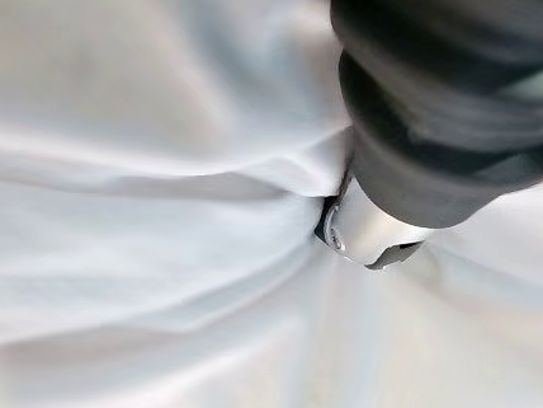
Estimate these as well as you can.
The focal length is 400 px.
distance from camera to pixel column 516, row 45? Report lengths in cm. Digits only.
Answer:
6.4
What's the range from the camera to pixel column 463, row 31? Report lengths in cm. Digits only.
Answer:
6.6
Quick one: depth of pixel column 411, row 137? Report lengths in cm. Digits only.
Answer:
9.3
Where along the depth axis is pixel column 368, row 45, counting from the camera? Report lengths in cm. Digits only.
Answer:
7.7
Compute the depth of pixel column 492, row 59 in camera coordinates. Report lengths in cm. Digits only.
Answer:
6.8
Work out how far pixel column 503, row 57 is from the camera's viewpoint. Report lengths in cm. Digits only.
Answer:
6.8
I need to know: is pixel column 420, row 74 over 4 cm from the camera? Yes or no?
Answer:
yes
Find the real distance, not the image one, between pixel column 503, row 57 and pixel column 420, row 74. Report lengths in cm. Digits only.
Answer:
1.3
